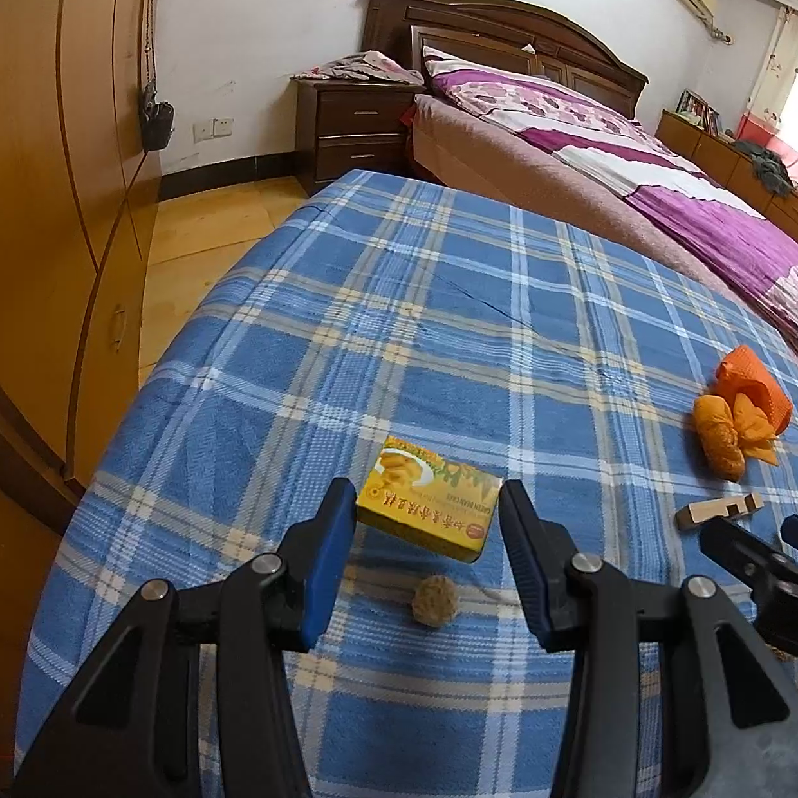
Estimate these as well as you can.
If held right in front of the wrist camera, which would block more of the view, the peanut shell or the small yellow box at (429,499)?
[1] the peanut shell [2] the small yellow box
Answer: 2
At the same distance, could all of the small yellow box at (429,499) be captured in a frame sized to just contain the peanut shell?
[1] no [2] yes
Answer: 1
